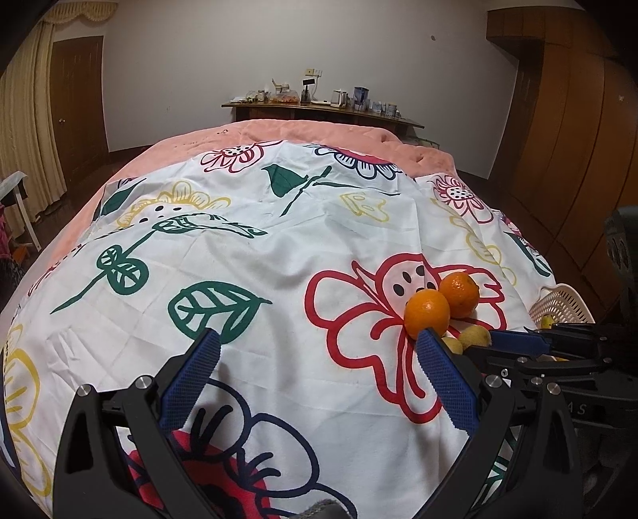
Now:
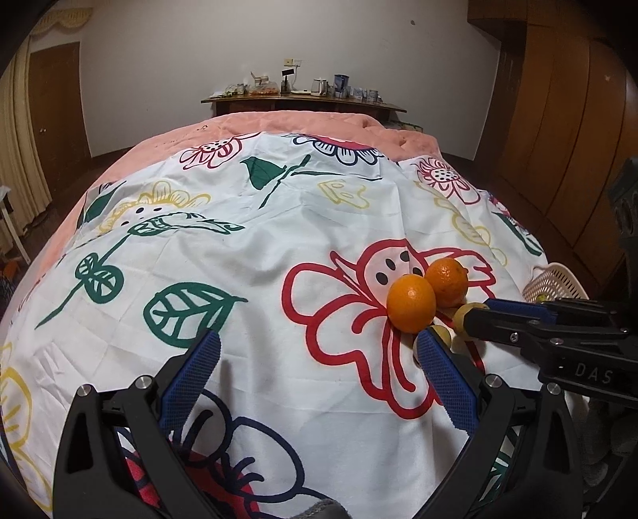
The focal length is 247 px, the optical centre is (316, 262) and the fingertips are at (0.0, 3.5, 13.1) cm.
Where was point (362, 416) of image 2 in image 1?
[375, 418]
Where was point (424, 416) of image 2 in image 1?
[432, 421]
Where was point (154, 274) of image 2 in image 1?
[181, 271]
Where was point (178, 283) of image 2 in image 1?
[205, 281]
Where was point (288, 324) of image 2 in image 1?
[310, 327]
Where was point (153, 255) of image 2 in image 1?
[180, 252]
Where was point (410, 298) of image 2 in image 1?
[426, 310]
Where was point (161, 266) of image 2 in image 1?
[188, 264]
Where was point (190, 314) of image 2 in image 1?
[217, 312]
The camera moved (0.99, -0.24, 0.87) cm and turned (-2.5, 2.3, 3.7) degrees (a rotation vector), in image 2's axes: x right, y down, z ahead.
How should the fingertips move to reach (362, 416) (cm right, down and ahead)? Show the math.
Same point in image 1: (375, 418)
Lens distortion: too large to triangulate
Depth by eye ≈ 11.1 cm
Right of the camera ≈ 2.4 cm
Down from the camera ≈ 8.2 cm
Offset = (right, down, depth) − fingertips = (2.4, 8.2, 11.1) − (0.0, 3.5, 13.1) = (2.4, 4.7, -2.0) cm
Would closing now pinch that exact spot? no
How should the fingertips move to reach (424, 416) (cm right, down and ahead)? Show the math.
Same point in image 1: (432, 421)
Lens distortion: too large to triangulate
Depth by eye ≈ 11.5 cm
Right of the camera ≈ 6.4 cm
Down from the camera ≈ 9.1 cm
Offset = (right, down, depth) − fingertips = (6.4, 9.1, 11.5) − (0.0, 3.5, 13.1) = (6.4, 5.6, -1.6) cm
Would closing now pinch that exact spot? no
